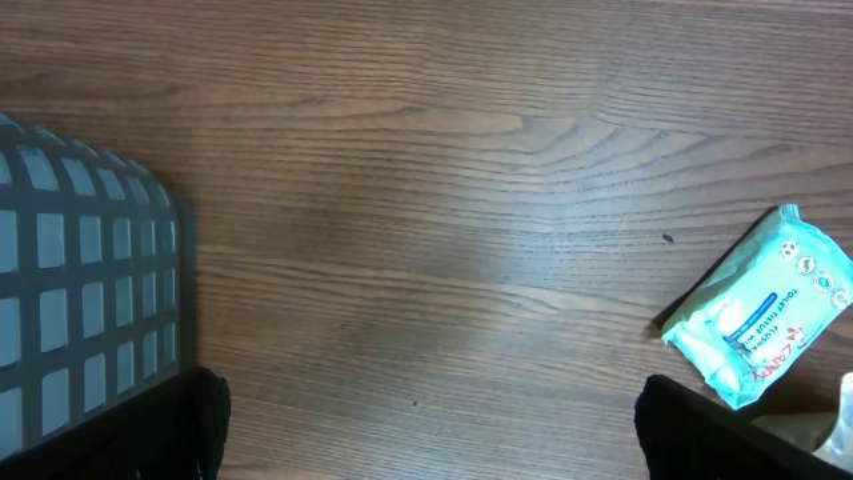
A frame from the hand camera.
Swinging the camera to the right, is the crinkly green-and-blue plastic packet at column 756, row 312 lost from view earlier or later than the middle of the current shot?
later
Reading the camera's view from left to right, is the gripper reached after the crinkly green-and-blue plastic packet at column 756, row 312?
no
